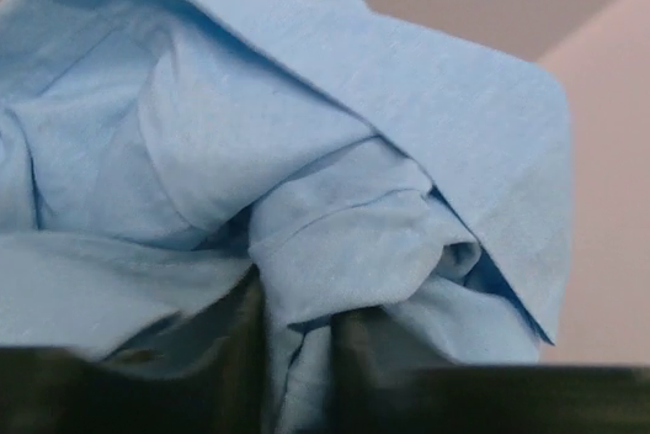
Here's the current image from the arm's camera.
Distance from the claw tips to the blue cloth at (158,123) is estimated at 61 millimetres.
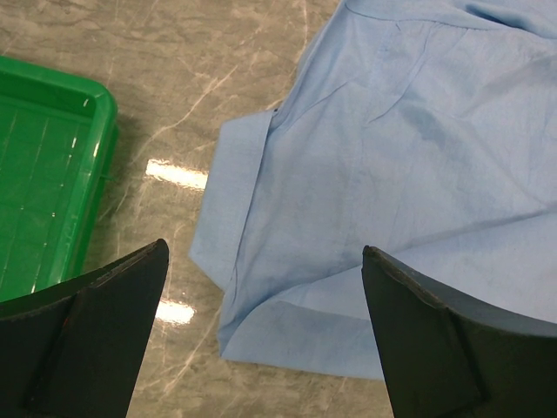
Distance from the claw tips to the cloth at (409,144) is estimated at 242 millimetres.
